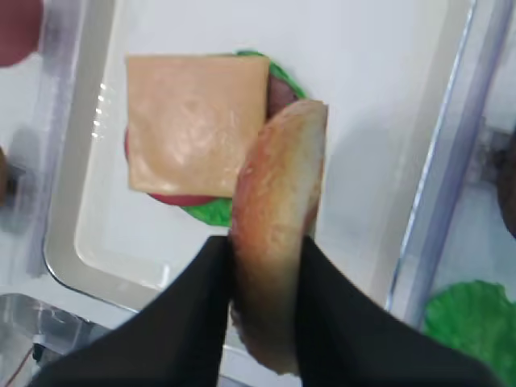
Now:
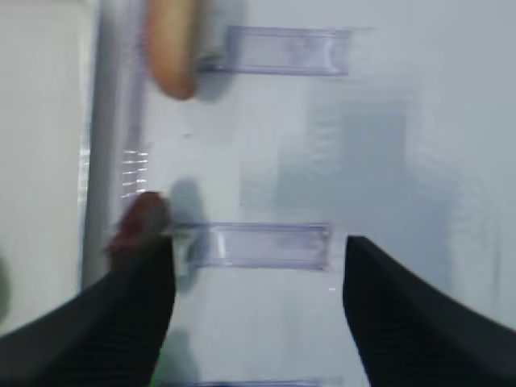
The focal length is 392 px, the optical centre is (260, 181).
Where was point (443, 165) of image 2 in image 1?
out of view
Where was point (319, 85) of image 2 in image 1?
out of view
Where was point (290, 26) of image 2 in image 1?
out of view
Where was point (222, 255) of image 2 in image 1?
out of view
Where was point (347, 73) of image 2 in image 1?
out of view
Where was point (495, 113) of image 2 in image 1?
out of view
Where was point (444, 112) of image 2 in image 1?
out of view
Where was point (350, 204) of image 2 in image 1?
out of view
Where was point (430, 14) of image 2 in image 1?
out of view
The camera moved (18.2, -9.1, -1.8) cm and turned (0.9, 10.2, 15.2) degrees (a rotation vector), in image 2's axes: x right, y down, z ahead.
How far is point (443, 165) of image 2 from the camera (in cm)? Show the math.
Match in image 1: out of view, so can't triangulate
Estimated depth ≈ 30.5 cm
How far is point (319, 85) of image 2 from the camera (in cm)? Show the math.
Match in image 1: out of view, so can't triangulate
Estimated depth ≈ 30.0 cm
